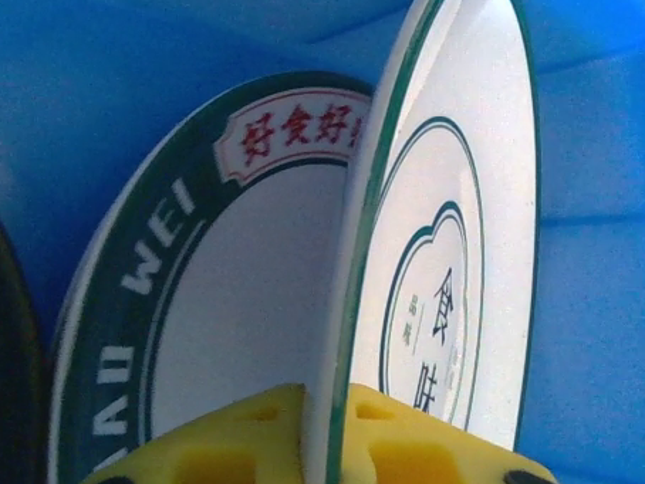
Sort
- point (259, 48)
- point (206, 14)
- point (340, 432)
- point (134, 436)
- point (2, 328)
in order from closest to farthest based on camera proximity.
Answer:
point (340, 432) < point (2, 328) < point (134, 436) < point (206, 14) < point (259, 48)

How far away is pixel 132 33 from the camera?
0.14 meters

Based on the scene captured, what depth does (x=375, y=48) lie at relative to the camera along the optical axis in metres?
0.17

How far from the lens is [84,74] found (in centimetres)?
12.9

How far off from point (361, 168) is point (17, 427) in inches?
2.90

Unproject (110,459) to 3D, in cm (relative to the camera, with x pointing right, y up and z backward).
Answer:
(-4.2, -4.3, -11.1)

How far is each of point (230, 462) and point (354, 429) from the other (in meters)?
0.02

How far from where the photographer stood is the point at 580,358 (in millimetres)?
216

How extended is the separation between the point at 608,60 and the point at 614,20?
33mm

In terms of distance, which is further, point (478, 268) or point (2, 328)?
point (478, 268)

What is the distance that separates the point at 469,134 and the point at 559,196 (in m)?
0.08

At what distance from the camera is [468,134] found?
0.500ft

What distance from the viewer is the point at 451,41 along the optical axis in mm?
126

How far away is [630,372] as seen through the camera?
0.20 metres

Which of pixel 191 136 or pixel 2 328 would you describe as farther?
pixel 191 136

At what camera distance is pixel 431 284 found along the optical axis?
144 millimetres

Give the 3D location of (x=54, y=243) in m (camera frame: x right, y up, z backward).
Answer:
(-0.060, 0.000, -0.124)
